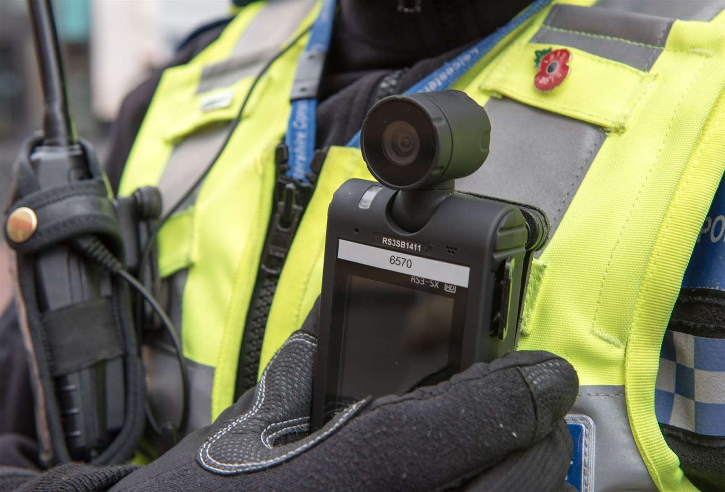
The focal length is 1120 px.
The vest zipper near <273, 259> and point <562, 181> are 5.1 inches apart.
From where the picture was taken, the camera lens housing near <424, 139> is about 13.8 inches away.
The distance between the camera and the red poppy pin badge near <551, 68> comes out to 17.2 inches.
The camera sees the body-worn camera near <419, 256> at a depth of 14.5 inches.
The vest zipper near <273, 259> has a depth from the camera of 18.6 inches.
